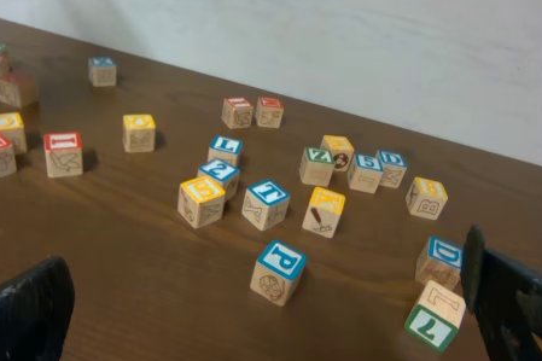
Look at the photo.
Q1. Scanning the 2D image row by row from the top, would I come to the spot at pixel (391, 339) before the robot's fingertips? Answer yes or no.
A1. No.

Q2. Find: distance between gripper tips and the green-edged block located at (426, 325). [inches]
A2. 9.6 in from the fingertips.

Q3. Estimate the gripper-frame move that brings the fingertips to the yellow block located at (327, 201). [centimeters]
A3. You'd move 5.8 cm to the right, 12.4 cm down and 23.7 cm forward.

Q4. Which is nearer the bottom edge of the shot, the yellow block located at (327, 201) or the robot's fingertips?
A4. The robot's fingertips are nearer the bottom of the shot than the yellow block located at (327, 201).

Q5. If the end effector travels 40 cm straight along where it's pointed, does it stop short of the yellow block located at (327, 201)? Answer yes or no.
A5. No

